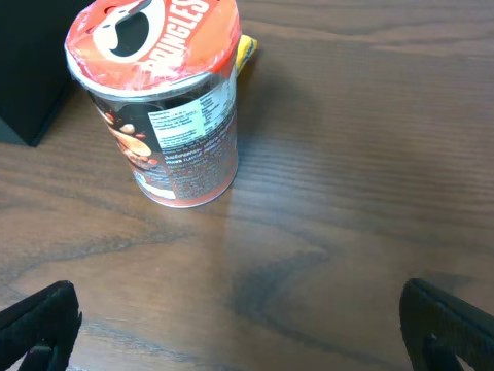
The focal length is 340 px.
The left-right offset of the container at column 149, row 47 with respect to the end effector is 0.031 m to the left.
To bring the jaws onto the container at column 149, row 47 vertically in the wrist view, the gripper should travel 0.066 m up.
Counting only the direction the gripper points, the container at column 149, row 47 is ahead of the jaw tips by 0.060 m.
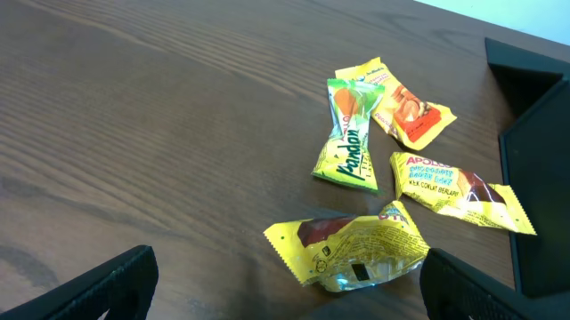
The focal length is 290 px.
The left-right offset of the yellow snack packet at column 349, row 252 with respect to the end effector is 0.040 m to the right.
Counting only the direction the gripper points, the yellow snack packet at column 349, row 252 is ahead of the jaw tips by 0.067 m.
